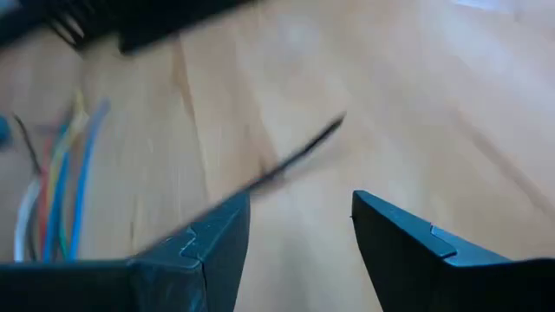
Q: What distance separates point (402, 275) from the camera?
a: 125mm b: 72mm c: 218mm d: 41mm
A: b
Q: What distance separates point (426, 227) from the camera?
a: 107mm b: 223mm c: 74mm d: 154mm
A: c
Q: What distance separates point (164, 113) from the camera?
a: 338mm b: 197mm
A: b
Q: What distance separates point (313, 279) from the camera?
a: 258mm b: 118mm c: 54mm
A: b
Q: What distance separates point (258, 95) from the camera?
a: 90mm b: 355mm c: 179mm
A: c
Q: What distance separates point (289, 148) from the camera?
a: 82mm b: 153mm c: 286mm
A: b
Q: What's the camera depth reading for point (292, 183)?
a: 762mm b: 142mm c: 249mm d: 436mm
A: b
Q: From point (289, 148), how far is point (164, 113)?
a: 26mm b: 13mm c: 100mm d: 51mm
A: c
